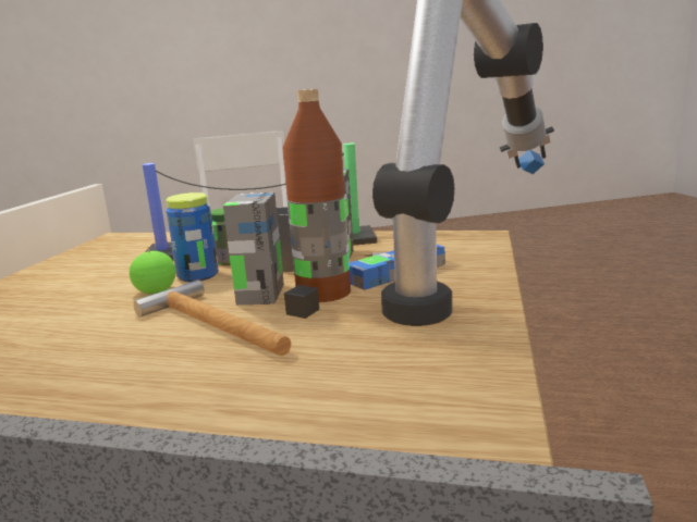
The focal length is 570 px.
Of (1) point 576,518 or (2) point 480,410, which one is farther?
(2) point 480,410

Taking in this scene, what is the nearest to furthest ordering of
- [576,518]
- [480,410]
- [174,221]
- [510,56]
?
[576,518] → [480,410] → [510,56] → [174,221]

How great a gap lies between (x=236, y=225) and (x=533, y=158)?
0.58 meters

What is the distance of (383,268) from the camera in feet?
3.00

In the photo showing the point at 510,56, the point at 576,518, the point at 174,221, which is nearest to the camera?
the point at 576,518

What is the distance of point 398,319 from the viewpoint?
76.3 cm

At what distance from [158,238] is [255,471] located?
3.070 feet

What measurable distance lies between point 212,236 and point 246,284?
0.18 meters

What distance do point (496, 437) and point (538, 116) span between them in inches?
25.56

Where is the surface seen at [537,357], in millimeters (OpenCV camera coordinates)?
(714, 365, 2176)

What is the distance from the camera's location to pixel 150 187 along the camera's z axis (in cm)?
111.3

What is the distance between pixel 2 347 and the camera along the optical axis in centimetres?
76.8

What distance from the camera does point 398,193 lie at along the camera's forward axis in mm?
722

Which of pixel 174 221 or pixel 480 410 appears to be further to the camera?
pixel 174 221

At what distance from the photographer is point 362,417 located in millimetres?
561

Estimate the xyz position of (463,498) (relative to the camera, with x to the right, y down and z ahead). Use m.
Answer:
(0.053, 0.111, 0.266)

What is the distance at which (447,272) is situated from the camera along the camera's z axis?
3.150ft

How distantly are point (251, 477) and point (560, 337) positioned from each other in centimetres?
223.4

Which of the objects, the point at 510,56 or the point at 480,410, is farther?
the point at 510,56

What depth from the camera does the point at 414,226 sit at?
0.73 meters

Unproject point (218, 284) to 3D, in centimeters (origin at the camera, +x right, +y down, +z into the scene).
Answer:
(-22.6, 4.0, 97.1)

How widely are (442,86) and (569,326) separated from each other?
1.94 m

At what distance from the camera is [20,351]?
2.465 feet
